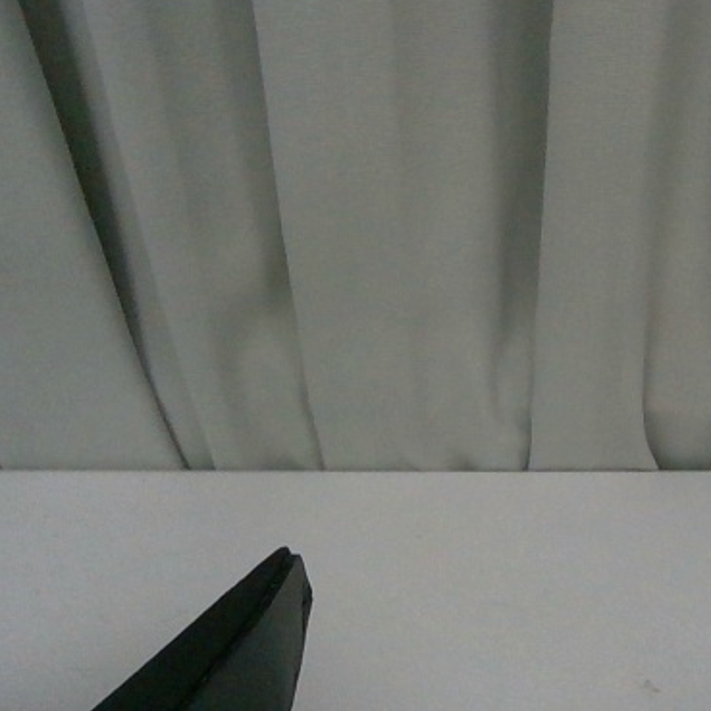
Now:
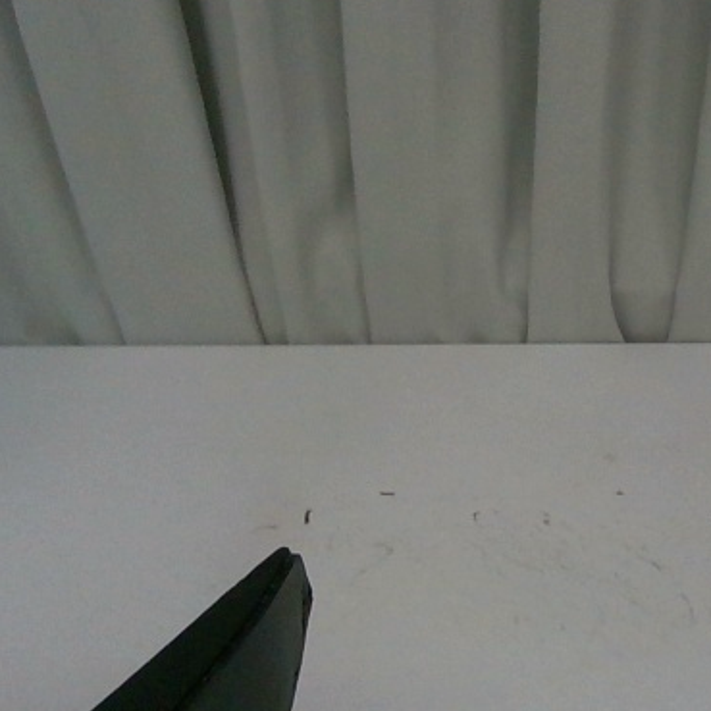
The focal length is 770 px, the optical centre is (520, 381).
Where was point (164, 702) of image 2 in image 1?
on the gripper
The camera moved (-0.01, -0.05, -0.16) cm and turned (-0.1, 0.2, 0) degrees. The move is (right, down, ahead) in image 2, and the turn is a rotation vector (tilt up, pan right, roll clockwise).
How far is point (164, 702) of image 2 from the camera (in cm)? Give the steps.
Match in image 1: it moves with the camera, so can't triangulate
Depth by eye: about 7.4 cm
